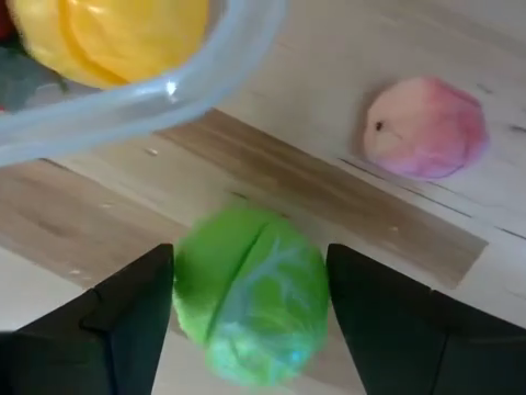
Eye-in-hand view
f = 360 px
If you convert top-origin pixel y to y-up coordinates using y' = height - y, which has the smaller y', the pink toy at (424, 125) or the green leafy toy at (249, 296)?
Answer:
The green leafy toy.
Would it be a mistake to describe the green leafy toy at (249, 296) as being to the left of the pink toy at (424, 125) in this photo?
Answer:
No.
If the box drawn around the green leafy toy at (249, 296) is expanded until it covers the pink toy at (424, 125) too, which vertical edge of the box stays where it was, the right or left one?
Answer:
Left.
